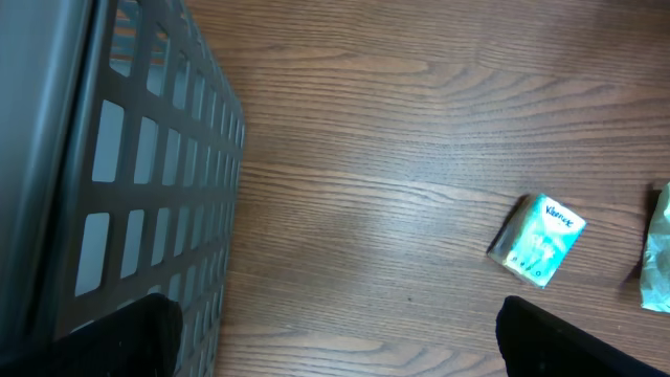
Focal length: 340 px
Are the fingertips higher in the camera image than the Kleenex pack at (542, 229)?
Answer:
No.
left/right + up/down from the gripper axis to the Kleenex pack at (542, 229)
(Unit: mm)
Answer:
188 mm right / 95 mm down.
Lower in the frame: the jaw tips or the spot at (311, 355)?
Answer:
The spot at (311, 355).
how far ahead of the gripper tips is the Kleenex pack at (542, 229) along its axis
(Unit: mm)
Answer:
Approximately 189 mm.
